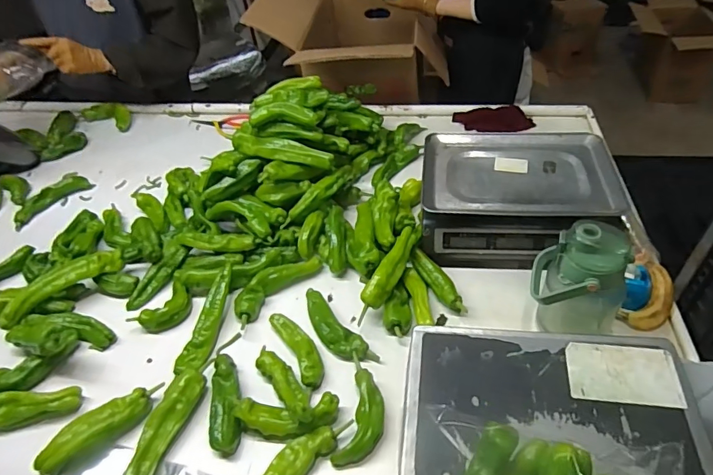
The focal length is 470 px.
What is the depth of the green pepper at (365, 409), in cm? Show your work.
Opposite edges: (365, 368), (340, 468)
Real size ≈ 14.2 cm
Size in the image = √((365 - 340)² + (468 - 368)²) = 103 px
Depth = focal length · real size / size in the image = 470 · 14.2 / 103 = 64.8 cm
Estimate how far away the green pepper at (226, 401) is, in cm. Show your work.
Opposite edges: (225, 342), (225, 457)
Real size ≈ 16.5 cm
Size in the image = 457 - 342 = 115 px
Depth = focal length · real size / size in the image = 470 · 16.5 / 115 = 67.4 cm
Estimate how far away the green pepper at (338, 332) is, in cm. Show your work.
Opposite edges: (308, 289), (376, 361)
Real size ≈ 15.6 cm
Size in the image = √((376 - 308)² + (361 - 289)²) = 99 px
Depth = focal length · real size / size in the image = 470 · 15.6 / 99 = 74.1 cm
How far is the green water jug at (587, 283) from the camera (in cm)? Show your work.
Opposite edges: (582, 219), (582, 333)
Real size ≈ 16.4 cm
Size in the image = 333 - 219 = 114 px
Depth = focal length · real size / size in the image = 470 · 16.4 / 114 = 67.6 cm
